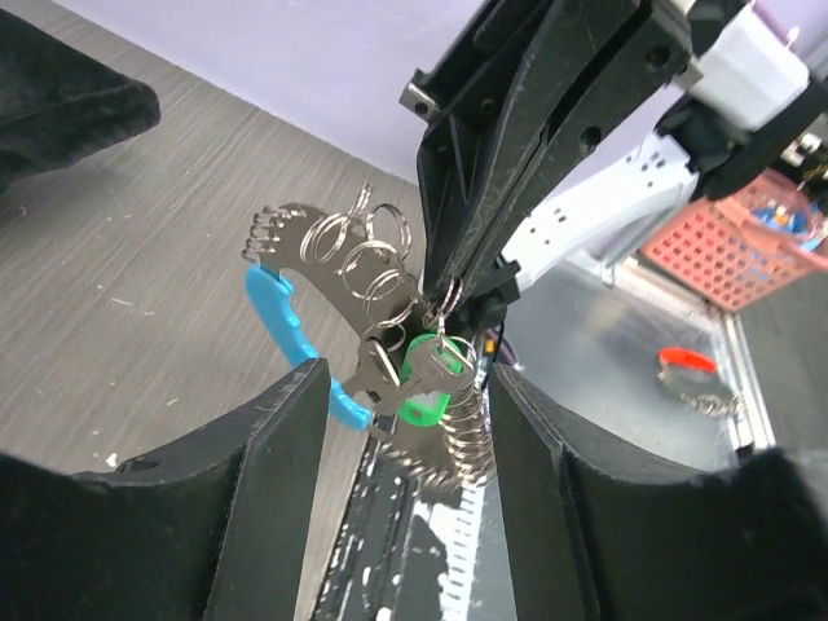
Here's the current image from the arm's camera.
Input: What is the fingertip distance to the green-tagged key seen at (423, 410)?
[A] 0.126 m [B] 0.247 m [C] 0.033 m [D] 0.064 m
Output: [D]
